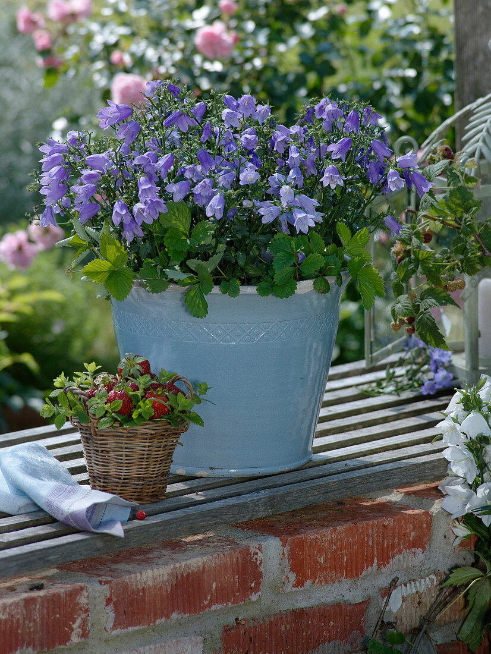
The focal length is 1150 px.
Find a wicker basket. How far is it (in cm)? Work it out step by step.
Pixel: (130, 455)
Edge pixels: (85, 461), (175, 448)
Size in the image = √((175 - 85)² + (461 - 448)²) = 91 px
Physical size ≈ 11.3 cm
Distance = focal length · physical size / size in the image = 1150 · 11.3 / 91 = 142.8 cm
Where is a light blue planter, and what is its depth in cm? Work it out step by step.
Pixel: (239, 371)
Edge pixels: (133, 288), (314, 430)
Size in the image = √((314 - 133)² + (430 - 288)²) = 230 px
Physical size ≈ 30.5 cm
Distance = focal length · physical size / size in the image = 1150 · 30.5 / 230 = 152.5 cm
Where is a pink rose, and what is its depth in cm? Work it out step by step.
Pixel: (215, 40)
Edge pixels: (195, 38), (235, 43)
Size in the image = √((235 - 195)² + (43 - 38)²) = 40 px
Physical size ≈ 9.6 cm
Distance = focal length · physical size / size in the image = 1150 · 9.6 / 40 = 276.0 cm
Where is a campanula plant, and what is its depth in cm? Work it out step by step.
Pixel: (224, 195)
Edge pixels: (41, 192), (424, 192)
Size in the image = 424 - 41 = 383 px
Physical size ≈ 49.7 cm
Distance = focal length · physical size / size in the image = 1150 · 49.7 / 383 = 149.2 cm
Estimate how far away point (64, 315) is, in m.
3.666
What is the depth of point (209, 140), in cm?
148.6
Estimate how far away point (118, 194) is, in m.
1.547
